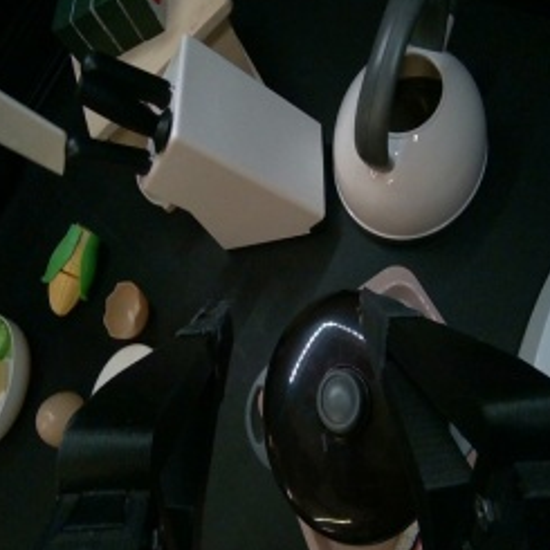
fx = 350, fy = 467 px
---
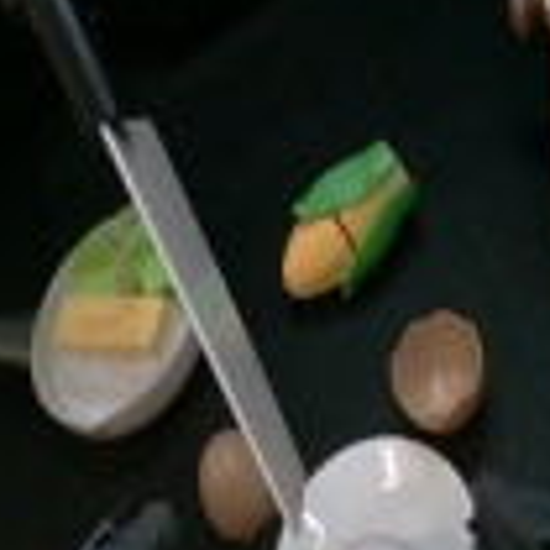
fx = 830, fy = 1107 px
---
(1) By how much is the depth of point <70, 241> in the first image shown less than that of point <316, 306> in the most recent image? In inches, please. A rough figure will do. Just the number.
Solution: 3
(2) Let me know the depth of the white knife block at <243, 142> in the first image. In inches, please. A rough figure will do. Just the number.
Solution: 10
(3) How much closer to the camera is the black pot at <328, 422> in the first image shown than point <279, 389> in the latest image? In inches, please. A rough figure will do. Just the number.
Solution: 10
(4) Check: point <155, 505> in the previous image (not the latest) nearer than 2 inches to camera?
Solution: No.
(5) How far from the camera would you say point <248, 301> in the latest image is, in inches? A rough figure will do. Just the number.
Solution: 19
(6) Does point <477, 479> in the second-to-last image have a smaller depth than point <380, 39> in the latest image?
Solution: Yes.
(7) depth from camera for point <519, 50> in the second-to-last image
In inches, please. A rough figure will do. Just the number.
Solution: 11
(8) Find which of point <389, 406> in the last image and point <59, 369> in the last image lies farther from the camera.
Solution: point <59, 369> in the last image
